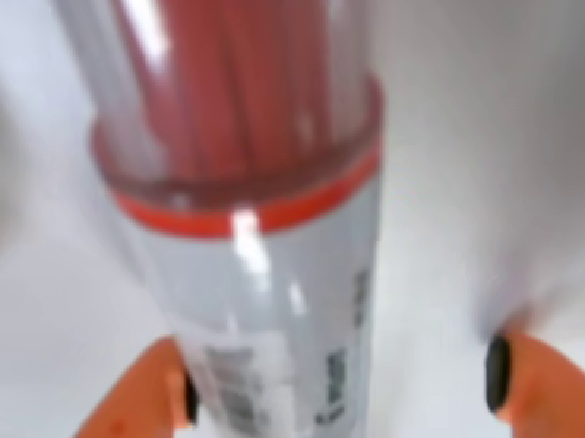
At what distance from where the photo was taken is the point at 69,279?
66 mm

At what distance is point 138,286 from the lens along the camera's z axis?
6.6 cm

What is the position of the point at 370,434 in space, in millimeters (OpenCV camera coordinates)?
(14, 38, 88)

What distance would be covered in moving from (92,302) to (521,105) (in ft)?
0.19

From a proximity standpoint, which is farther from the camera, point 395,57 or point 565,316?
point 565,316

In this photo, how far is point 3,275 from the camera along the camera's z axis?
65mm

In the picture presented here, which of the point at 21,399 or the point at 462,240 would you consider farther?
the point at 21,399

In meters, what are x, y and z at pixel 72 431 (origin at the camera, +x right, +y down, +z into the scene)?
(-0.043, 0.041, 0.094)

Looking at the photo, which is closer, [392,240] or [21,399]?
[392,240]

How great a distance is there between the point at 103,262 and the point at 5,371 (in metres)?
0.04

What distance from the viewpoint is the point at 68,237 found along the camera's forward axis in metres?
0.06

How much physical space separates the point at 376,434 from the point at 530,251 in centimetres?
4.6

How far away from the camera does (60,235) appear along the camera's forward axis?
2.39 inches

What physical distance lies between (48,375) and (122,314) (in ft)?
0.08

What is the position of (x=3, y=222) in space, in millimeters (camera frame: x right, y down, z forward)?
(-36, 0, 59)

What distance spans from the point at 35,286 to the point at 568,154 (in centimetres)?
6.7

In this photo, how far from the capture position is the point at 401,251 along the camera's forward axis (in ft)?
0.20

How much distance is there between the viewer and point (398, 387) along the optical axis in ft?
0.26

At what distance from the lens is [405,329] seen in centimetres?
7.0

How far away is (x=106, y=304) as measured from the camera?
0.225 feet
